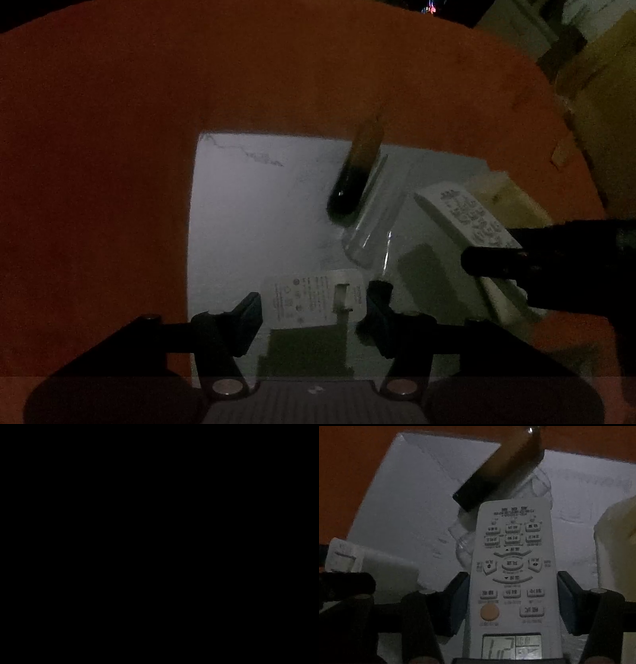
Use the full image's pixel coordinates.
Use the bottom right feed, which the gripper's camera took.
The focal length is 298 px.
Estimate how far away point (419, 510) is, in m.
0.287
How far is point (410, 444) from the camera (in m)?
0.326
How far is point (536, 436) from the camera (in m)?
0.271
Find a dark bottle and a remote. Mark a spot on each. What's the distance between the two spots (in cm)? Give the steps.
Dark bottle: pixel (503, 470), depth ≈ 25.9 cm
Remote: pixel (512, 558), depth ≈ 12.8 cm
Offset across the image ≈ 5.8 cm
Depth offset = 25.9 − 12.8 = 13.1 cm
Straight-line distance = √(offset across the image² + depth offset²) = √(5.8² + 13.1²) = 14.3 cm
